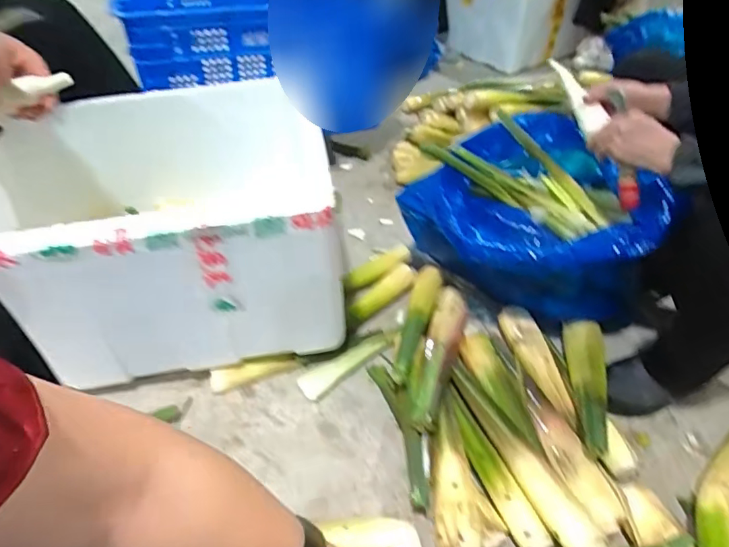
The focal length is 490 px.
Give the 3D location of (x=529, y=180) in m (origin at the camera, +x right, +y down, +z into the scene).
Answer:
(0.278, -0.156, 0.832)

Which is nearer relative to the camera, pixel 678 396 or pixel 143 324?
pixel 143 324

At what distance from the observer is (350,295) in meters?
0.96

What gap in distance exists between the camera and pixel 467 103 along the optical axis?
1.23 m

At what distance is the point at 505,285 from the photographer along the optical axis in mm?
910

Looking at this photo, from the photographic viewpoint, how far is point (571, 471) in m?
0.67

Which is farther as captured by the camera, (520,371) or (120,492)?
(520,371)

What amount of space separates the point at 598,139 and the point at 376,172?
2.086 ft

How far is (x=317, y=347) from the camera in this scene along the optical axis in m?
0.80

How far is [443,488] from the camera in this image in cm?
63.1

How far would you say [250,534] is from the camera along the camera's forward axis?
0.29 metres

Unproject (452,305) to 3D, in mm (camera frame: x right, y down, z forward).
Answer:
(158, 58, 888)

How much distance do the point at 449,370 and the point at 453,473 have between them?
0.607ft

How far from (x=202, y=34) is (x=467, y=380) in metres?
0.84

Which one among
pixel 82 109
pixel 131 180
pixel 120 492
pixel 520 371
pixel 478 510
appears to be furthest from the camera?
pixel 131 180

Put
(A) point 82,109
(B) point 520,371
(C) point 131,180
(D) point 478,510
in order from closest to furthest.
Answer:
(D) point 478,510
(B) point 520,371
(A) point 82,109
(C) point 131,180

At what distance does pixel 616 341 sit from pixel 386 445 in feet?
1.63

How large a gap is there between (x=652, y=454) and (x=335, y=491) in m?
0.49

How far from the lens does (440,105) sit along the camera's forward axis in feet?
4.43

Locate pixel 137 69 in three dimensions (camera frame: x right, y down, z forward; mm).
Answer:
(-487, -437, 1059)

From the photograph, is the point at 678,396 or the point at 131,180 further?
the point at 131,180

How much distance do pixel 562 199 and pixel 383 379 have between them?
431mm

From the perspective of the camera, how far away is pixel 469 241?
31.33 inches
